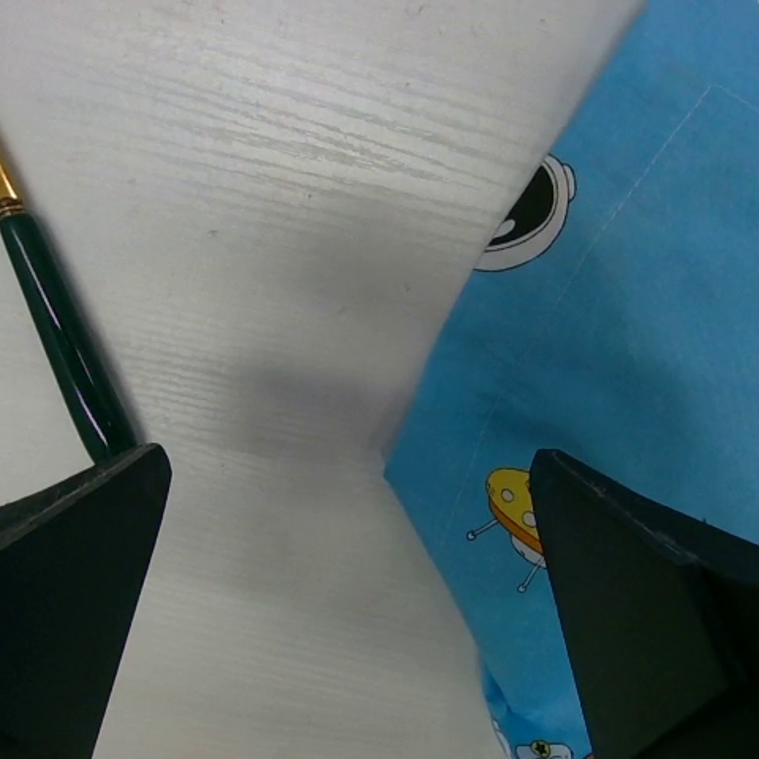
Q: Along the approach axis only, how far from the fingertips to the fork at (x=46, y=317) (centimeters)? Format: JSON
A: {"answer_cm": 5.0}
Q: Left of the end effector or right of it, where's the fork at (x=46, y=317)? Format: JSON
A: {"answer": "left"}
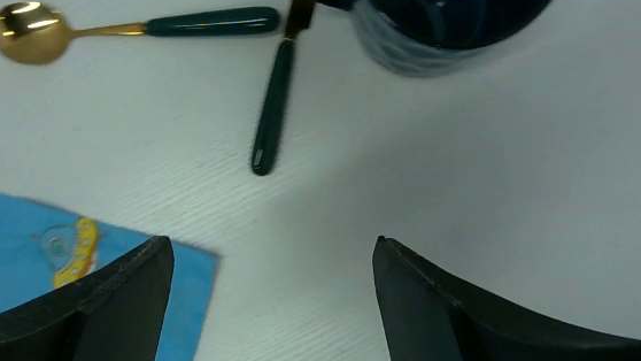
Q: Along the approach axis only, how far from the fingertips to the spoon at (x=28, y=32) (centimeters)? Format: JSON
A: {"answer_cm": 19.5}
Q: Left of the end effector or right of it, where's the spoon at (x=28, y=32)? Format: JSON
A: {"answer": "left"}
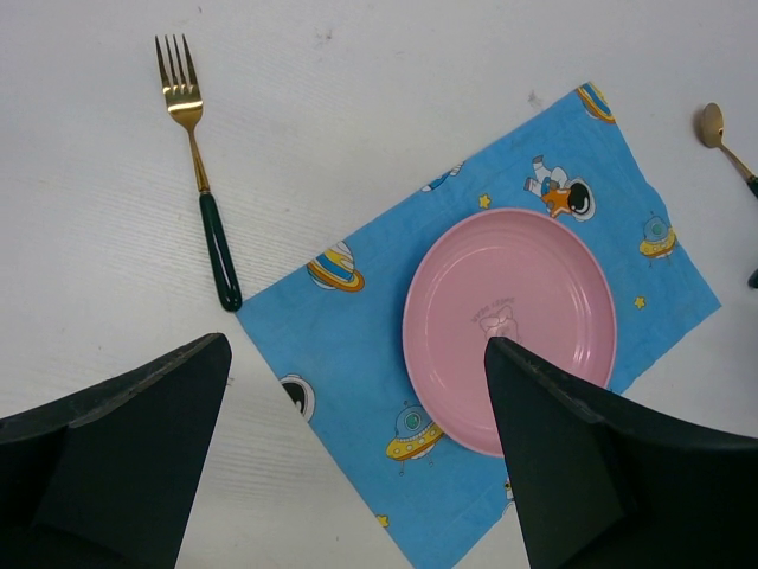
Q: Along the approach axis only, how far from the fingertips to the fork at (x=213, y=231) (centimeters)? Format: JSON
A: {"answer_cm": 15.4}
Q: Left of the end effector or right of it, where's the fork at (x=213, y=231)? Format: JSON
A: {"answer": "left"}
